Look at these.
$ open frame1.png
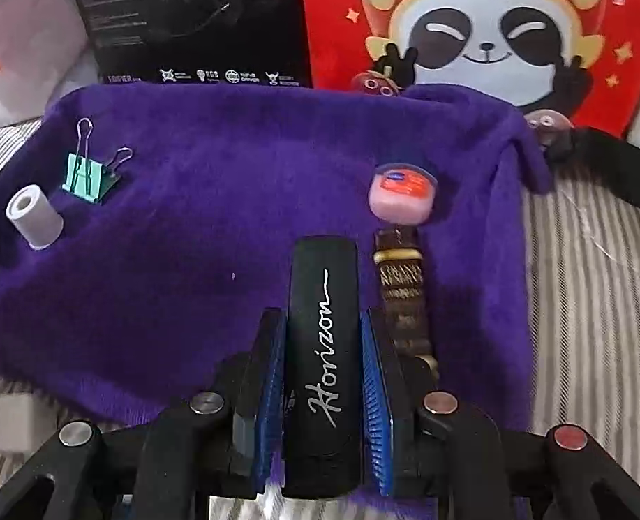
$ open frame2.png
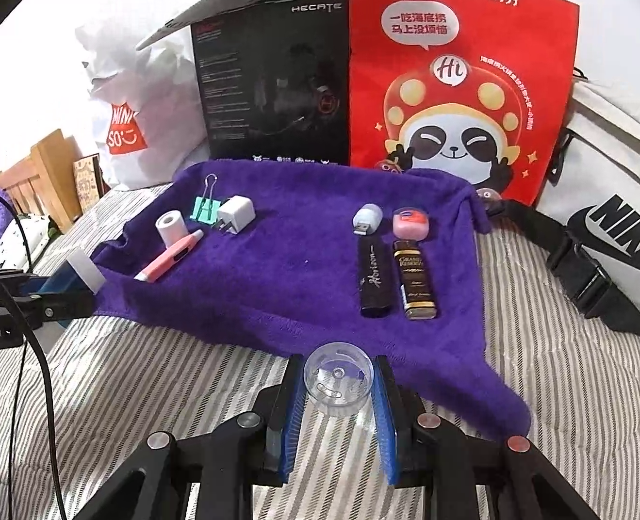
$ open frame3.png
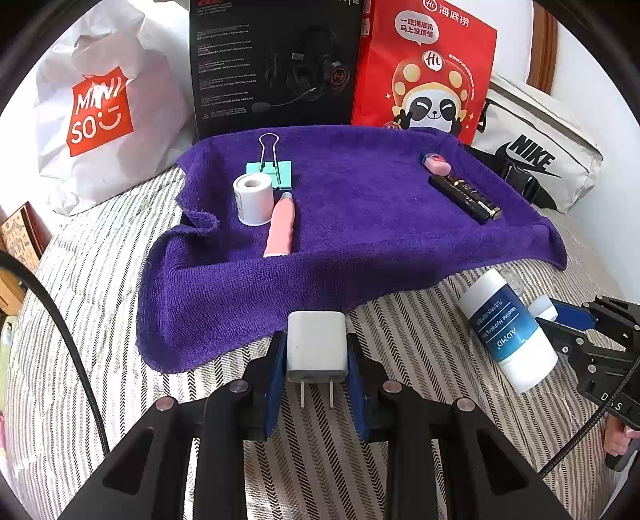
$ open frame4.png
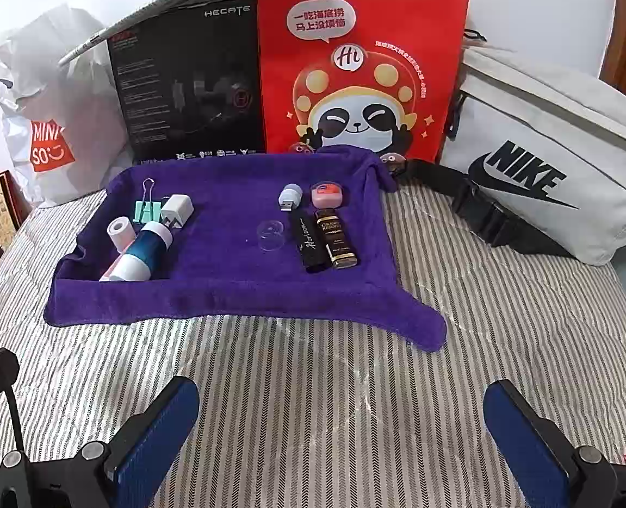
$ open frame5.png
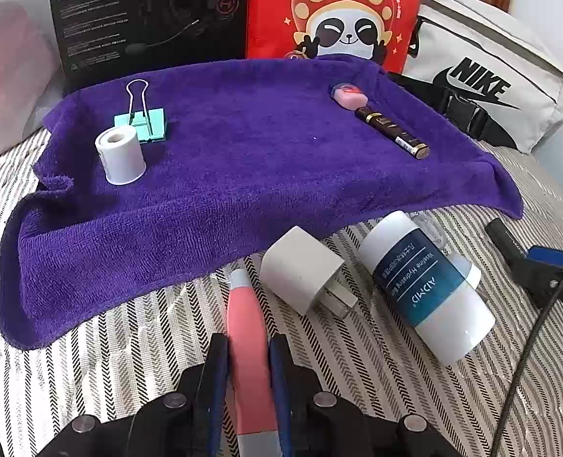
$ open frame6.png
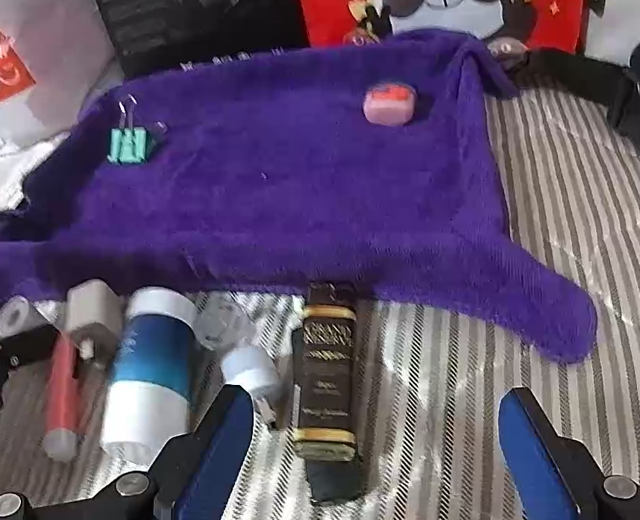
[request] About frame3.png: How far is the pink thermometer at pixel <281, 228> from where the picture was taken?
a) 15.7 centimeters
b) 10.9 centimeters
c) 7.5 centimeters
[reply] a) 15.7 centimeters
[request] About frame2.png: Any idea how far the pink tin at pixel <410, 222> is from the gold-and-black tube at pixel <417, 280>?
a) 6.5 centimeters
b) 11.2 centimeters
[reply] a) 6.5 centimeters
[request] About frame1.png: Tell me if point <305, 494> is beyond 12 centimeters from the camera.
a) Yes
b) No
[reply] b) No
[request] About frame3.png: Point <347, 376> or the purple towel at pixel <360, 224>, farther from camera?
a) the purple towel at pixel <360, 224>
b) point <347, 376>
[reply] a) the purple towel at pixel <360, 224>
